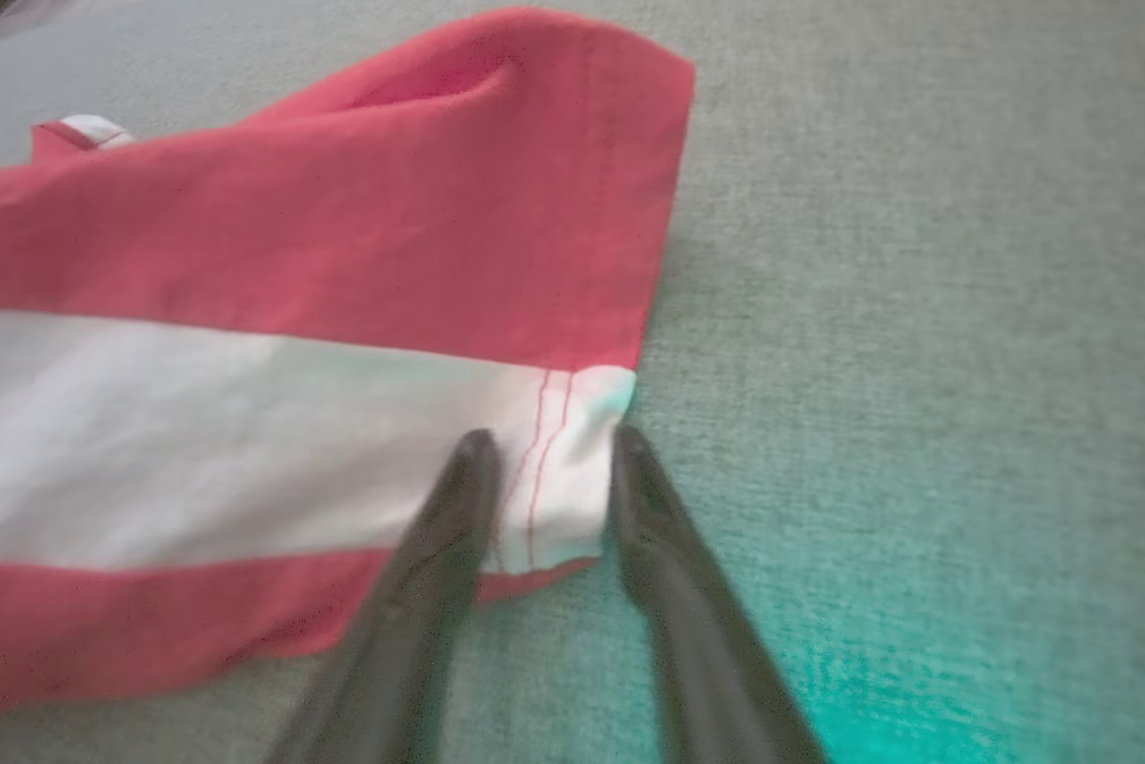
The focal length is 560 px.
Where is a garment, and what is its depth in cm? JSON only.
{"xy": [173, 339], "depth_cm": 10.1}
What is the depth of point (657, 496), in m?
0.08
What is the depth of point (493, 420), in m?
0.10
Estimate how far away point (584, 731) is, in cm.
8.8
